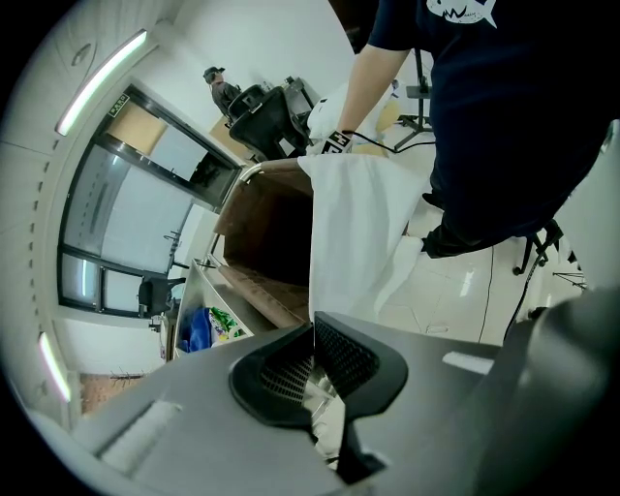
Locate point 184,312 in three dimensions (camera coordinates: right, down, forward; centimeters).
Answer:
(-39.9, 21.6, 34.9)

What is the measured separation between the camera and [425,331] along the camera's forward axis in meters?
0.83

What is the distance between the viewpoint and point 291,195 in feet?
1.60

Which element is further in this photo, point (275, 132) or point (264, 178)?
point (275, 132)

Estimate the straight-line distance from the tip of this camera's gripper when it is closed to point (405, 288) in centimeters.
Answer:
117.3

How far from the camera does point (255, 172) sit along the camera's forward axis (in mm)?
376

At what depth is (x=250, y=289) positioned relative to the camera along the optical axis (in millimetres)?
256

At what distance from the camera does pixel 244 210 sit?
41.1 centimetres

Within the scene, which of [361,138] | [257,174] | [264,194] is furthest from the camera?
[361,138]

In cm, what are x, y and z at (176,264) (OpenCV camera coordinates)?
(-174.3, 27.4, 148.7)

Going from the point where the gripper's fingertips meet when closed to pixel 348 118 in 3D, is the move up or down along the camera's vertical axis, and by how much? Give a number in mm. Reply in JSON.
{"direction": "up", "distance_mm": 428}

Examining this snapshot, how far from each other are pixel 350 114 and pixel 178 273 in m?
2.47

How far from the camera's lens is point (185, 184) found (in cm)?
194.6

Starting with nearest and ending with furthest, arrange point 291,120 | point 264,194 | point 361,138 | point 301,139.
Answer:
point 264,194, point 361,138, point 291,120, point 301,139

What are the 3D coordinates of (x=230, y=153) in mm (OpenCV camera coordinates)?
(-1498, -1661, 2233)

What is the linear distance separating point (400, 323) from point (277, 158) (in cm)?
175.6

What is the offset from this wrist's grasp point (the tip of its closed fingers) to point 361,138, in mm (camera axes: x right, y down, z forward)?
(224, -544, 462)

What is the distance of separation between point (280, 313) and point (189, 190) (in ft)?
9.66

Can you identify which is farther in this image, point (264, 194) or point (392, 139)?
point (392, 139)

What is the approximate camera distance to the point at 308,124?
1.39 metres

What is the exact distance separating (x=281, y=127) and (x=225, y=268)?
125.7 cm

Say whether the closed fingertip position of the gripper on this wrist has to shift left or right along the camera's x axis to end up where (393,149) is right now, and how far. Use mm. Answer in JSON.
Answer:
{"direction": "right", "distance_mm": 852}

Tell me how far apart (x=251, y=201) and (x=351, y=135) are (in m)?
0.36

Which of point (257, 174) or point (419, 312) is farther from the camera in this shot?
point (419, 312)

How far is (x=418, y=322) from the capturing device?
0.88 metres

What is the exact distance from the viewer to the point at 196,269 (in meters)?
0.36

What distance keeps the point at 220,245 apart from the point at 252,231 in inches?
4.20
